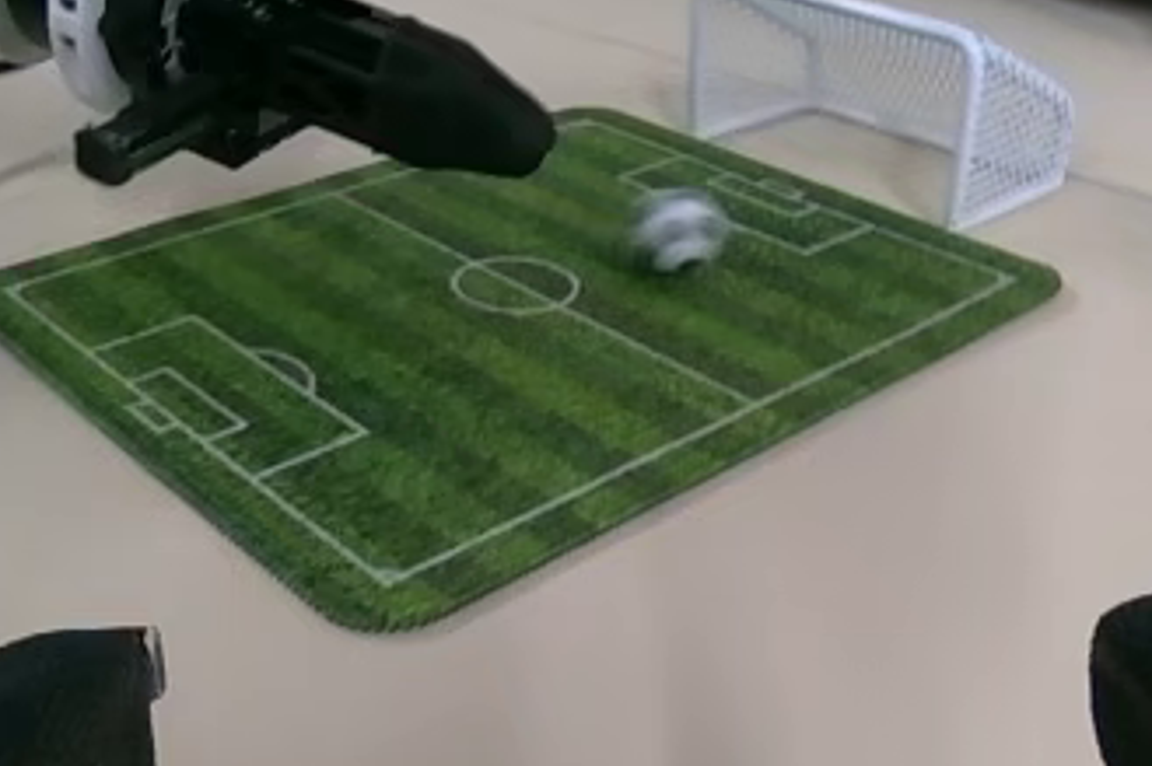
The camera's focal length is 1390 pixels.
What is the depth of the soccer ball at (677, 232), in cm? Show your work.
Real span ≈ 2.8 cm
Opposite edges: (632, 232), (730, 232)
Span in pixels = 730 - 632 = 98 px
Depth = focal length * real span / span in pixels = 1390 * 2.8 / 98 = 39.7 cm
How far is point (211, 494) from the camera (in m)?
0.288
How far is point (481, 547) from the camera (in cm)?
27.3
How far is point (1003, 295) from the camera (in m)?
0.366
